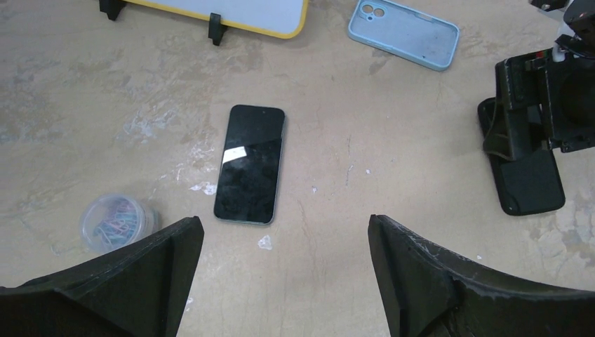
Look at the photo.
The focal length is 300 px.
[request] Hey, how wide's the bare phone at <248, 175>? Answer in a sentence.
[reply] To fit around the bare phone at <248, 175>, the fingers should spread 6.9 centimetres.
[request] Can you estimate how long the bare phone at <248, 175> is? Answer in a sentence.
[reply] In real life, the bare phone at <248, 175> is about 14.3 centimetres long.
[request] Please tell me the depth of the light blue case as seen from the camera. Answer in a sentence.
[reply] From where the picture was taken, the light blue case is about 43.0 centimetres away.
[request] Straight-line distance, the bare phone at <248, 175> to the light blue case at <393, 27>? Answer in a sentence.
[reply] The bare phone at <248, 175> and the light blue case at <393, 27> sit about 29.5 centimetres from each other.
